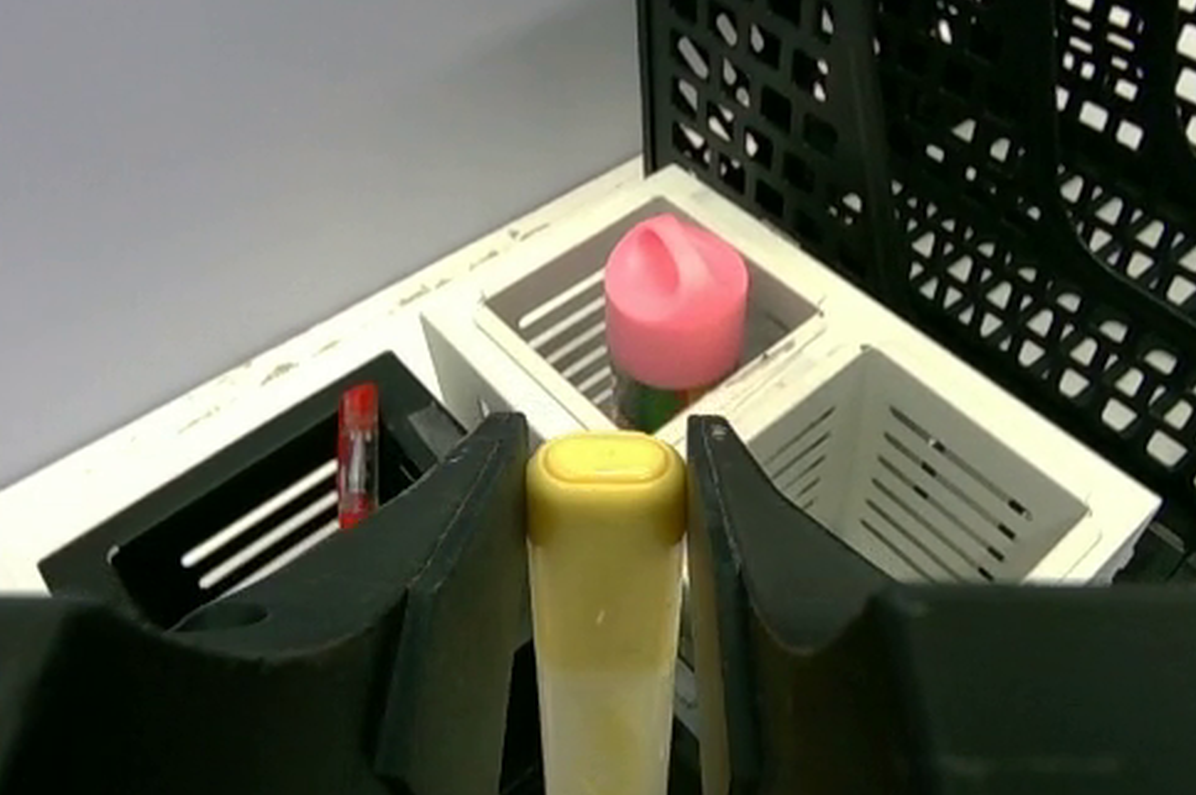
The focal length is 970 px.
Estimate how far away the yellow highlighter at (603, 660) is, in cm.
14.8
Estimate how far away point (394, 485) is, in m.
0.275
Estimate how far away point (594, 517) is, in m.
0.128
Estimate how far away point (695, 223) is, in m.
0.318
